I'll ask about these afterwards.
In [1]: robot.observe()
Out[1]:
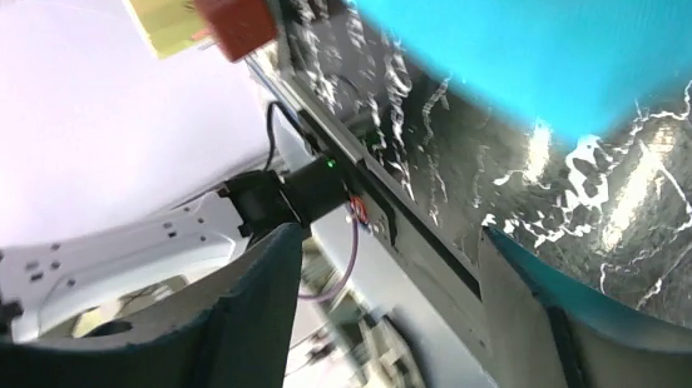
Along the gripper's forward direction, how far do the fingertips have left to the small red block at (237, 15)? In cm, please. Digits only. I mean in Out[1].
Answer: 32.8
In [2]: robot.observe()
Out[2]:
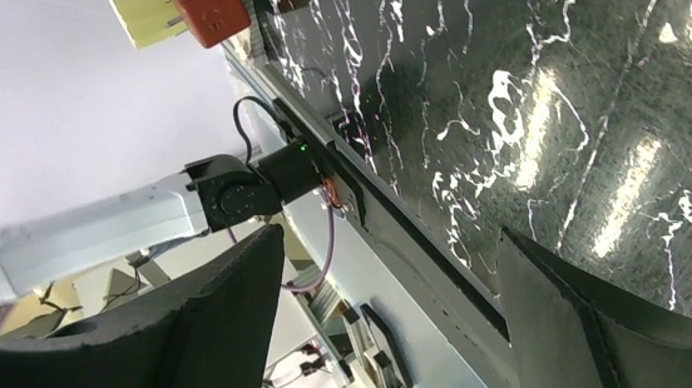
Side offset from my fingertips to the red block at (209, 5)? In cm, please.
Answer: left by 17.9
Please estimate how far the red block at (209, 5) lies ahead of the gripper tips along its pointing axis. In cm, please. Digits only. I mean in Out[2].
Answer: 36.0
